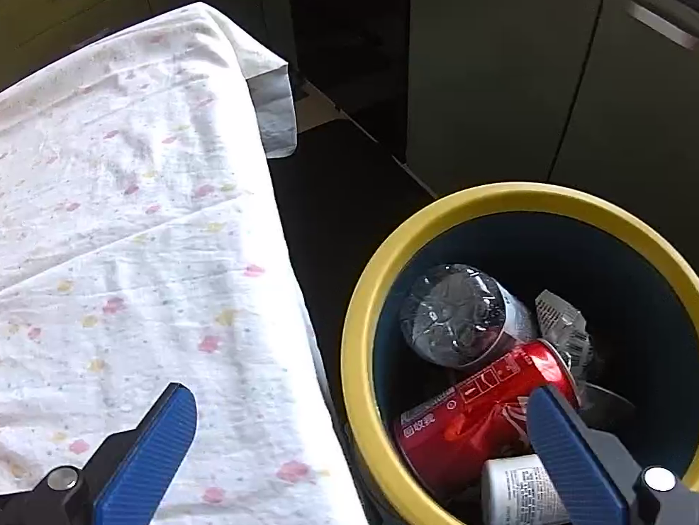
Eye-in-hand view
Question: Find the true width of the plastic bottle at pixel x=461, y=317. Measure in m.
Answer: 0.066 meters

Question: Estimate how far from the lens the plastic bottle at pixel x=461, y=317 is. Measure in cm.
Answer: 24.3 centimeters

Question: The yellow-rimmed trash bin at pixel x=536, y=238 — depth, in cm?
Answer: 27.7 centimeters

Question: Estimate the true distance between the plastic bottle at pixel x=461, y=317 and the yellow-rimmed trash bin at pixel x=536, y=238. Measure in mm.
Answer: 85 millimeters

